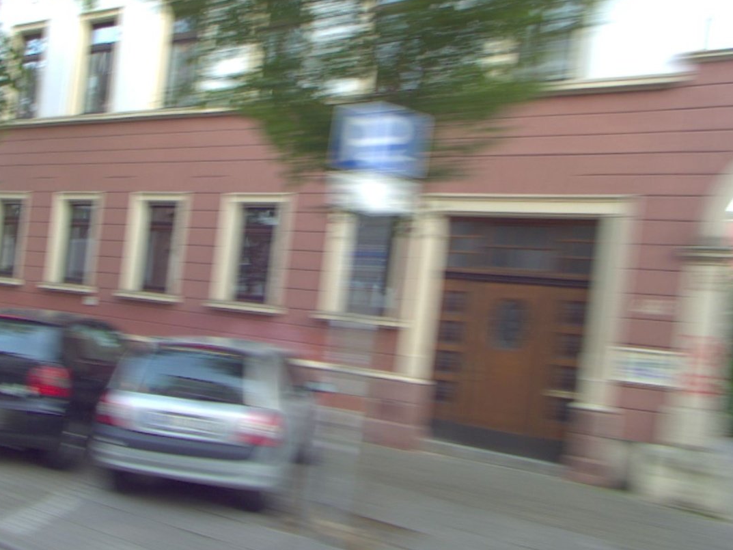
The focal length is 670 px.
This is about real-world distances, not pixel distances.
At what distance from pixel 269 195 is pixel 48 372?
6294 mm

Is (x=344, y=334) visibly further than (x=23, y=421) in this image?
Yes

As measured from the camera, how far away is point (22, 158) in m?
14.1

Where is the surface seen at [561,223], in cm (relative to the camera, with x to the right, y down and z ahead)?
(265, -66, 1006)

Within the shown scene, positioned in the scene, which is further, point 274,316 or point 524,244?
point 274,316

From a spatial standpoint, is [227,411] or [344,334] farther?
[344,334]

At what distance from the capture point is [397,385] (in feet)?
33.7

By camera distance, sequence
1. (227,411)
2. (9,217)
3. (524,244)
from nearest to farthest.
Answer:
1. (227,411)
2. (524,244)
3. (9,217)

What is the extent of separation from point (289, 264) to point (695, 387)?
5.98 metres

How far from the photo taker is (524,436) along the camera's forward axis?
983 centimetres

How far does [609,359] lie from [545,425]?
48.6 inches

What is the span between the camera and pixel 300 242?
443 inches

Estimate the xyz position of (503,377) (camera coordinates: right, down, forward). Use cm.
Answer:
(193, 143, 1006)

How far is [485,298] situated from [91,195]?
8010mm

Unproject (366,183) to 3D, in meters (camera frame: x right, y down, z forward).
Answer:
(-0.01, -0.57, 4.59)

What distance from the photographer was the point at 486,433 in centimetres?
1001

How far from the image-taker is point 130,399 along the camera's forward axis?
537 cm

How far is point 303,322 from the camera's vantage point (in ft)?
36.2

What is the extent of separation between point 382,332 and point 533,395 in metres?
2.33

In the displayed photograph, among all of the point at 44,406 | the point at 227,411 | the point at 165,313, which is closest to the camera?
the point at 227,411

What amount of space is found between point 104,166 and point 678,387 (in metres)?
10.6

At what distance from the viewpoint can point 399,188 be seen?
470cm

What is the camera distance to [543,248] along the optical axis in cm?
1017
